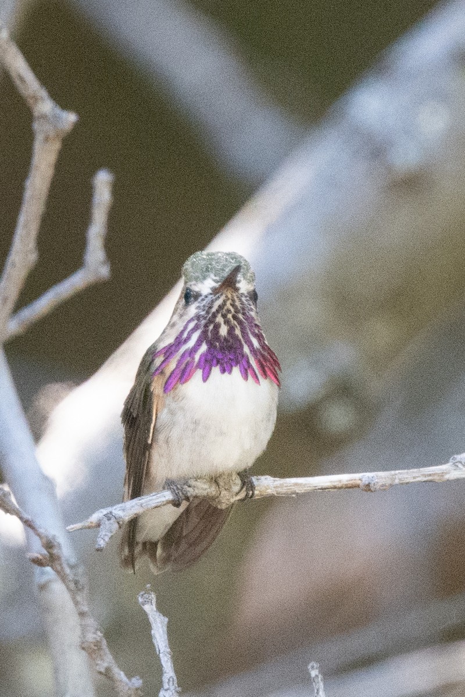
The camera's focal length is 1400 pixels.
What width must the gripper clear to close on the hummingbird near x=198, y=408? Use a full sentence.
The width across the hummingbird near x=198, y=408 works out to 3.0 cm.

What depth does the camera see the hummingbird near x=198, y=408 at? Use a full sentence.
The hummingbird near x=198, y=408 has a depth from the camera of 28.0 cm.

